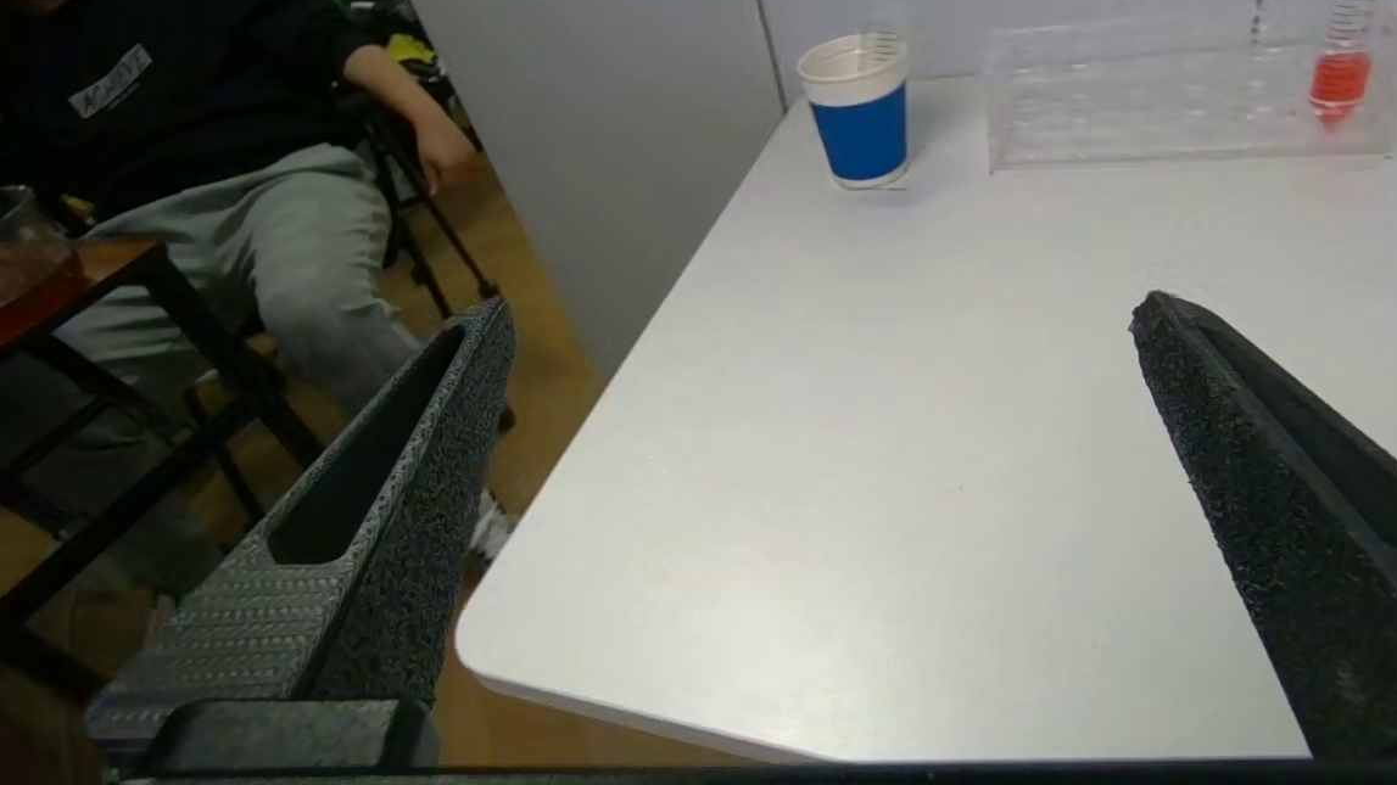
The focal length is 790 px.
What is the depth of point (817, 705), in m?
0.299
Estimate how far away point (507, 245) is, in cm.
235.0
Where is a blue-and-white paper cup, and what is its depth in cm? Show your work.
Pixel: (862, 56)
Opposite edges: (843, 36), (891, 181)
Span in pixels = √((891 - 843)² + (181 - 36)²) = 153 px
Physical span ≈ 11.6 cm
Distance from the camera = focal length × physical span / span in pixels = 790 × 11.6 / 153 = 59.9 cm
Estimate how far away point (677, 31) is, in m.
0.784
